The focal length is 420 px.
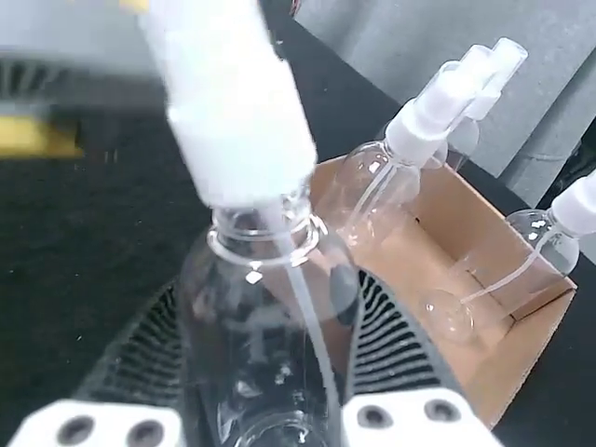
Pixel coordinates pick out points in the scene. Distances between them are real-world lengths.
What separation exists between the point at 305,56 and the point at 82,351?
1.253 ft

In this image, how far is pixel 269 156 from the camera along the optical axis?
0.249ft

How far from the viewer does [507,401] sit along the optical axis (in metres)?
0.202

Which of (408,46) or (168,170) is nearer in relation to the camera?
(168,170)

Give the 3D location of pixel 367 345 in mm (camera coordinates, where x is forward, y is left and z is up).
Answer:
(94, -16, -28)

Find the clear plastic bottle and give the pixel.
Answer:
(251,354)

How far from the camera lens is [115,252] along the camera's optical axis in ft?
0.780

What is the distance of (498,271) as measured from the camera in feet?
0.769

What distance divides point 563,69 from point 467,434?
54.7 centimetres

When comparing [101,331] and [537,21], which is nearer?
[101,331]

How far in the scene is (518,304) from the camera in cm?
24.3

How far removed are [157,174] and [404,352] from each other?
23.3cm

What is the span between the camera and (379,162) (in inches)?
8.00

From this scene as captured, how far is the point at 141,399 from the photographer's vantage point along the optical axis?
0.082 metres

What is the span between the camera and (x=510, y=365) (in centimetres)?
24.0

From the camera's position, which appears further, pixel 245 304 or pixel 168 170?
pixel 168 170

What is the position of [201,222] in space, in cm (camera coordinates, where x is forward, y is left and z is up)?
(27.0, 5.9, -0.2)

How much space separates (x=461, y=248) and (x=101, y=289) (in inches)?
9.55
